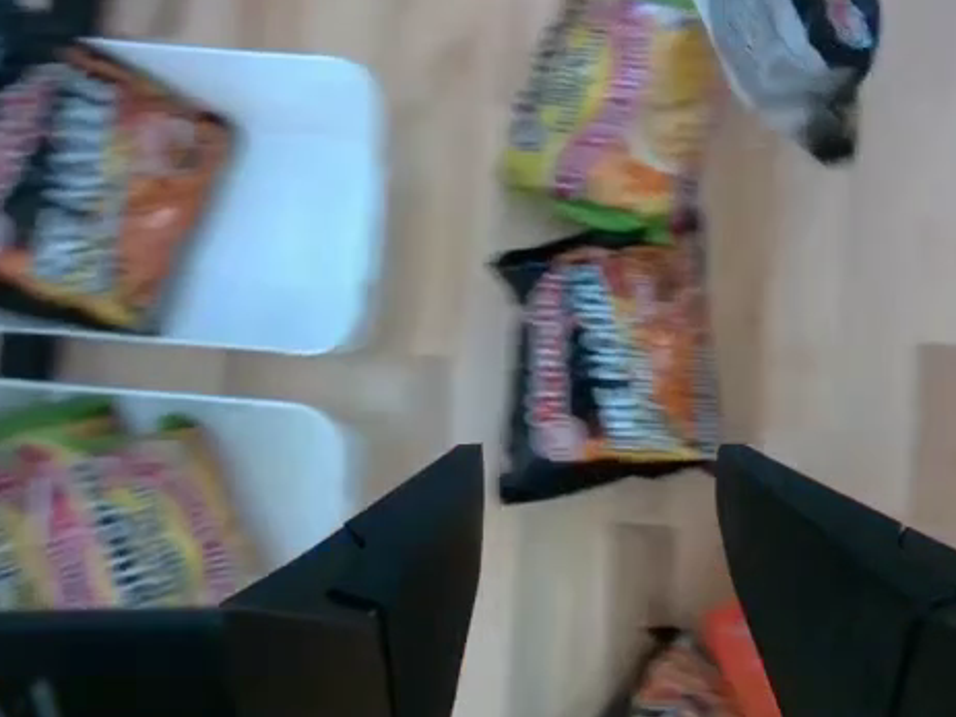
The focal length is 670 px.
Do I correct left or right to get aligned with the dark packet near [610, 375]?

right

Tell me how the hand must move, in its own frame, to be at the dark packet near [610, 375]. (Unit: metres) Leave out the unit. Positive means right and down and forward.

[0.025, 0.067, 0.220]

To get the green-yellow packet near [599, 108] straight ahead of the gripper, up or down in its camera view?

up

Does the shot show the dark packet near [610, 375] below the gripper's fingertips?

no

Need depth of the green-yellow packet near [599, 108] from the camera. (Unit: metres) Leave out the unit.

0.362

